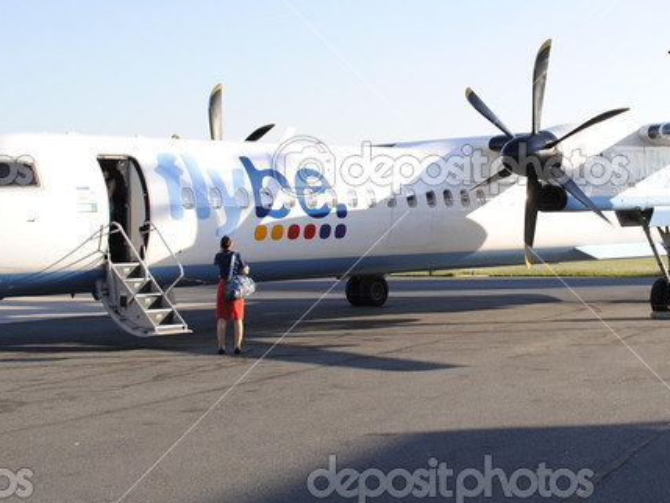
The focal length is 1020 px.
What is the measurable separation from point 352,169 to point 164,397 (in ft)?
29.7

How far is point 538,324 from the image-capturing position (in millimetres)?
18614

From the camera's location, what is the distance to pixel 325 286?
111 feet

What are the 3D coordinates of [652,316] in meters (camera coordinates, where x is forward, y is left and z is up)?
(19.44, -6.14, -1.27)

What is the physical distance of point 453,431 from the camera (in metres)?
8.80

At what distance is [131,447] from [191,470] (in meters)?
1.07

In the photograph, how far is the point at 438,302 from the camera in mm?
24880

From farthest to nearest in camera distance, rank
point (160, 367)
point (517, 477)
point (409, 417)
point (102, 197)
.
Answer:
point (102, 197) → point (160, 367) → point (409, 417) → point (517, 477)

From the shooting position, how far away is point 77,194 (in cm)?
1582

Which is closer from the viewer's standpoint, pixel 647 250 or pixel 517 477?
pixel 517 477

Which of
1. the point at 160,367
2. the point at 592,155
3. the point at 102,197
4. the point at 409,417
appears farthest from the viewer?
the point at 592,155

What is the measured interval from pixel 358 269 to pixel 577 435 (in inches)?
449

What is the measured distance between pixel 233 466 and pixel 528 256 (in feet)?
45.6

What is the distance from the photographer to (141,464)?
26.1 ft

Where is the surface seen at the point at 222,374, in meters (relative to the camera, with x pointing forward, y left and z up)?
(12.93, 1.34, -1.48)

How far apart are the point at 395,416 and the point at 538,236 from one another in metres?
12.1

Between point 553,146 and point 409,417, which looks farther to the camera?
point 553,146

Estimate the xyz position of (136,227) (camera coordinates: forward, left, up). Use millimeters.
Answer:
(16586, 3079, 402)

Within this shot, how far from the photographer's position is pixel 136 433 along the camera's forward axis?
917cm

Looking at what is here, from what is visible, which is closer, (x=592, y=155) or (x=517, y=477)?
(x=517, y=477)

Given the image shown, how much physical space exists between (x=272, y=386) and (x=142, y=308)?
4.34 metres

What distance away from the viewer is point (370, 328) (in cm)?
1860

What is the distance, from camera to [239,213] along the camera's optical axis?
1726 cm
